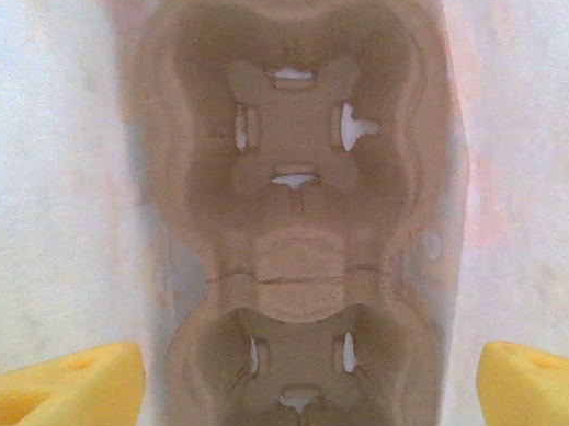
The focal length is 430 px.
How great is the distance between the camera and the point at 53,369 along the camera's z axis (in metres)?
0.080

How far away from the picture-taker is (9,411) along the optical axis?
75 millimetres

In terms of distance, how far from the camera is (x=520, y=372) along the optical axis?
0.074 meters

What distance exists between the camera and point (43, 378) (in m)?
0.077

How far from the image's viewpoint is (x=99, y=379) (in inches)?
3.07

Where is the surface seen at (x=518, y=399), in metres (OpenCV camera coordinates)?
(0.042, 0.034, 0.076)

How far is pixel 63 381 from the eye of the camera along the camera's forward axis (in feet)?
0.246

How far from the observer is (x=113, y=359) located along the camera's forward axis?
0.274 feet

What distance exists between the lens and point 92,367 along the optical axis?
80 millimetres

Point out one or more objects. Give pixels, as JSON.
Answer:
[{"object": "brown pulp cup carrier", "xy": [294, 215]}]

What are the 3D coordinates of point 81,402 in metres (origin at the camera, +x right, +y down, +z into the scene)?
(-0.033, 0.031, 0.073)
